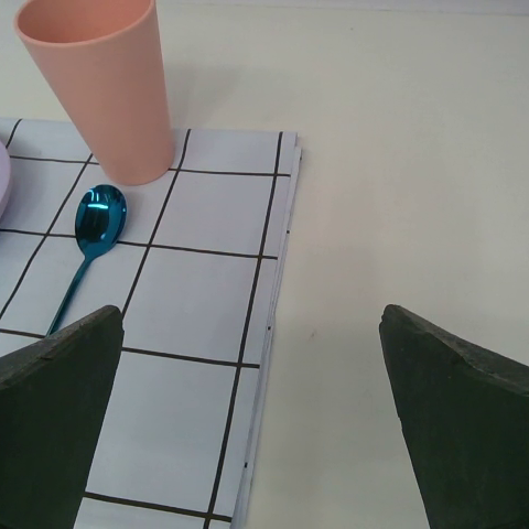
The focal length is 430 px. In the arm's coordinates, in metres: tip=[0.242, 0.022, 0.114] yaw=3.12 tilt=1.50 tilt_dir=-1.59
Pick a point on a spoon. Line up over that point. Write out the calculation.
Spoon: at (101, 212)
Spot straight below the gripper: (265, 410)
Offset right in the picture: about -0.114 m
Offset up in the picture: about 0.137 m
Picture right, in the arm's axes = (cos(yaw), sin(yaw)) = (cos(3.12), sin(3.12)) = (-1.000, 0.022)
Picture up, in the arm's axes = (-sin(yaw), cos(yaw)) = (-0.022, -1.000)
Move = offset right * picture right + offset up * picture up = -0.114 * (-1.000, 0.022) + 0.137 * (-0.022, -1.000) = (0.111, -0.140) m
Target = tip + move = (0.242, 0.022) + (0.111, -0.140) = (0.353, -0.118) m
Distance to move = sqrt(0.111^2 + (-0.140)^2) = 0.179 m
Lined up before moving (within 0.02 m)? 0.179 >= 0.02, so no
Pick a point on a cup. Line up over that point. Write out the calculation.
Cup: at (94, 49)
Spot straight below the gripper: (265, 410)
Offset right in the picture: about -0.091 m
Offset up in the picture: about 0.174 m
Picture right, in the arm's axes = (cos(yaw), sin(yaw)) = (cos(3.12), sin(3.12)) = (-1.000, 0.022)
Picture up, in the arm's axes = (-sin(yaw), cos(yaw)) = (-0.022, -1.000)
Move = offset right * picture right + offset up * picture up = -0.091 * (-1.000, 0.022) + 0.174 * (-0.022, -1.000) = (0.087, -0.176) m
Target = tip + move = (0.242, 0.022) + (0.087, -0.176) = (0.329, -0.154) m
Distance to move = sqrt(0.087^2 + (-0.176)^2) = 0.196 m
Lined up before moving (within 0.02 m)? 0.196 >= 0.02, so no
